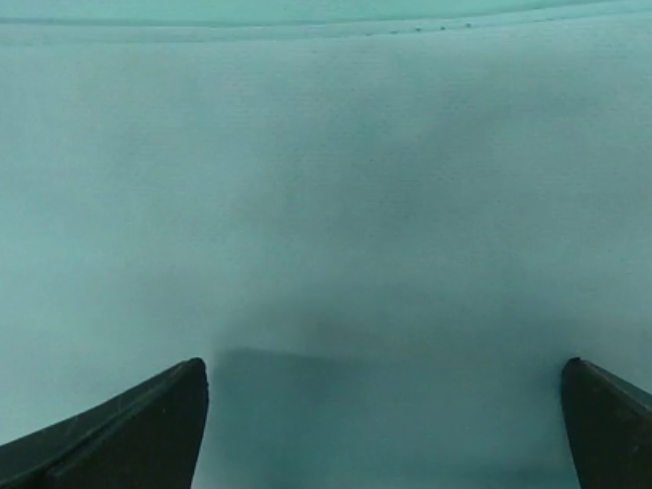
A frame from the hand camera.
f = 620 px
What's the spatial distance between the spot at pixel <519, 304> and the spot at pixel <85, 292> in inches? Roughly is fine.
Roughly 4 in.
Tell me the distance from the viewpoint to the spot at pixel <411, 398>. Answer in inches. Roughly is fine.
Roughly 6 in.
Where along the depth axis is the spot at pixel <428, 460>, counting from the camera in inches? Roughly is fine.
Roughly 6 in.
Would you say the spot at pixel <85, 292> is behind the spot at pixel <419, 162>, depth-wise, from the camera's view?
Yes.
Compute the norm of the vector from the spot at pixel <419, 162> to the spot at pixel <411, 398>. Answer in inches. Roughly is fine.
Roughly 2 in.
